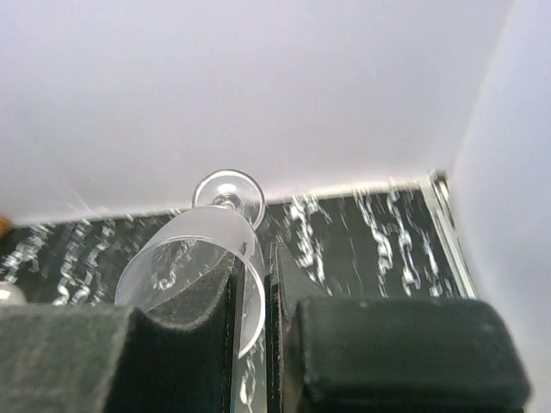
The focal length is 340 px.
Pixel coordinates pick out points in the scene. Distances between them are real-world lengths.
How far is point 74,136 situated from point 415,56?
0.600 meters

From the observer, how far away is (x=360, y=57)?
510 millimetres

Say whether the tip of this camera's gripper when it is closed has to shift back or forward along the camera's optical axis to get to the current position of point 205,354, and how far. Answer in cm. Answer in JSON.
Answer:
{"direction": "back", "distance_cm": 9.3}

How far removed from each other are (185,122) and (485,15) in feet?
1.583

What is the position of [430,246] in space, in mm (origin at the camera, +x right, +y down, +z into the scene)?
(272, 65, 593)

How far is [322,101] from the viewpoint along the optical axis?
0.567 m

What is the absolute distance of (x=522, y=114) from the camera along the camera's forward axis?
17.01 inches

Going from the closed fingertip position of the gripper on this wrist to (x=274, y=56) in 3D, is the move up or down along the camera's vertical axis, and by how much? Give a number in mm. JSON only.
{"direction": "up", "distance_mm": 249}

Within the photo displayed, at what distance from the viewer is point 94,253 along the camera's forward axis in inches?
27.12

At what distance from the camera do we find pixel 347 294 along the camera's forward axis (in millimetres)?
559

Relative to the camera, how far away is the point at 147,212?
0.742m

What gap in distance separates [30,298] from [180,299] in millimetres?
731

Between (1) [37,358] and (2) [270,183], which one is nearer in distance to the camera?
(1) [37,358]

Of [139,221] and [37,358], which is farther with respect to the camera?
[139,221]

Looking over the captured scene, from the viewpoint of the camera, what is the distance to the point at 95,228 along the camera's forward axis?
0.735 meters

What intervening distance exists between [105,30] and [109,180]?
309 millimetres

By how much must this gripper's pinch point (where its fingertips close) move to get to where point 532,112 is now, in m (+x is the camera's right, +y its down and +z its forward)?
(0.322, -0.136, 0.261)

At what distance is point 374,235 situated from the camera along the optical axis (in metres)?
0.625

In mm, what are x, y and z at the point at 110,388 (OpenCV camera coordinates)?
(-15, 16, 29)

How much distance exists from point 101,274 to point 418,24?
0.690 m

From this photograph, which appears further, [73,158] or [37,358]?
[73,158]

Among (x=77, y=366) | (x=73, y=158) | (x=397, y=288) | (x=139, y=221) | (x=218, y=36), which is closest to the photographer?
(x=77, y=366)

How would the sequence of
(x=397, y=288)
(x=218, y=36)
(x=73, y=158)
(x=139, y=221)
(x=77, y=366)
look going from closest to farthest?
(x=77, y=366) → (x=218, y=36) → (x=397, y=288) → (x=73, y=158) → (x=139, y=221)

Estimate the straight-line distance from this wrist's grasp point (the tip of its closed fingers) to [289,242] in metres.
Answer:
0.495

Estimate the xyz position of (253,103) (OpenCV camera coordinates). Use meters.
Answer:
(-0.038, -0.179, 0.571)

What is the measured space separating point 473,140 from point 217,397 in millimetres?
631

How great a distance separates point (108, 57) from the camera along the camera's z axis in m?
0.511
